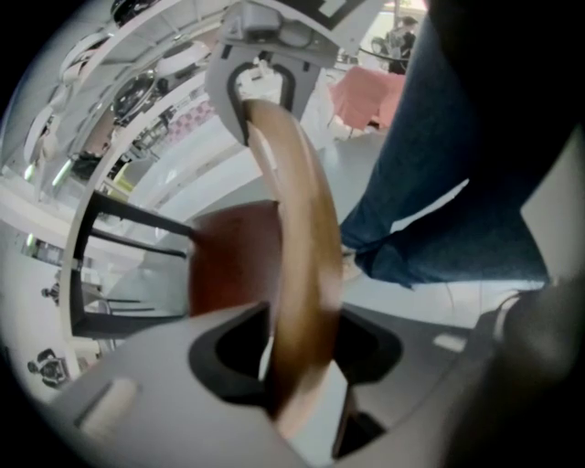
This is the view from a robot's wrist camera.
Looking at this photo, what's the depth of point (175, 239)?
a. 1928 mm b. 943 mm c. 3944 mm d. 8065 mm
b.
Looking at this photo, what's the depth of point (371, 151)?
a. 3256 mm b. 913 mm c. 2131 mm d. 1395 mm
b.
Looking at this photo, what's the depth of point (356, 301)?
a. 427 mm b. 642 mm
b.
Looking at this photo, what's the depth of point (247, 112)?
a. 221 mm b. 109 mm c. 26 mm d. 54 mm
b.
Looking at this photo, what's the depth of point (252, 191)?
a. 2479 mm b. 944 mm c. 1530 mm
b.
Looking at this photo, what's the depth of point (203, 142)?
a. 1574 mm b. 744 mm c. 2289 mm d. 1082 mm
b.
